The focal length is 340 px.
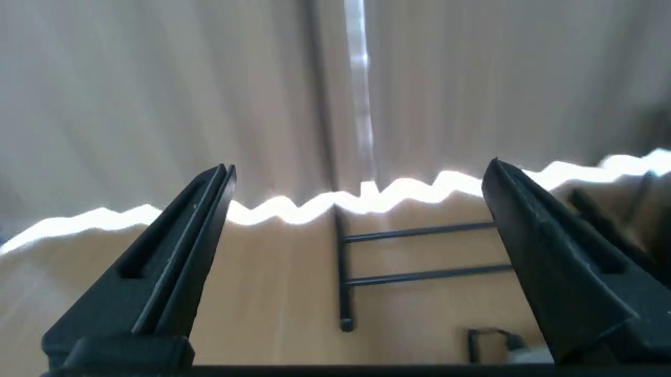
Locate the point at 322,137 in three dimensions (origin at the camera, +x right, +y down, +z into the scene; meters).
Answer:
(-0.029, -0.146, 0.968)

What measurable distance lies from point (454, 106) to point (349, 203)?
0.41 metres

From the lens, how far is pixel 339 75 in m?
0.86

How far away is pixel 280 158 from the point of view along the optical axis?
39.50 inches

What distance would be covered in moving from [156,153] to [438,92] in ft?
2.67

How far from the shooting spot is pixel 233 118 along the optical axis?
0.93m

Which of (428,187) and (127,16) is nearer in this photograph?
(127,16)

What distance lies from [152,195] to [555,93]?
1.22 meters

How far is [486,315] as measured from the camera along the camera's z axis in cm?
72.4

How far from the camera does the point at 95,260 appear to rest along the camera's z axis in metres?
0.97

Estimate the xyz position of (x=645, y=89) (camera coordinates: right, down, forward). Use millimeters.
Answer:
(819, -260, 877)

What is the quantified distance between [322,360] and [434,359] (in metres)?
0.23

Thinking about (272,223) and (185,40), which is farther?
(272,223)

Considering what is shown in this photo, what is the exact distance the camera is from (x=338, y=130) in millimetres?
957

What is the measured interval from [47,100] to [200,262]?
3.564ft

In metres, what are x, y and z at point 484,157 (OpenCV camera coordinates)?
(0.450, -0.093, 1.001)

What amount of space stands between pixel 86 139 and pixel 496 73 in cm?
114.5

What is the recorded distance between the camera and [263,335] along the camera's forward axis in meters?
0.73

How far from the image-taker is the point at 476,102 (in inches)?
35.51

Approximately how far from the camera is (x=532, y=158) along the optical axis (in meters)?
1.00
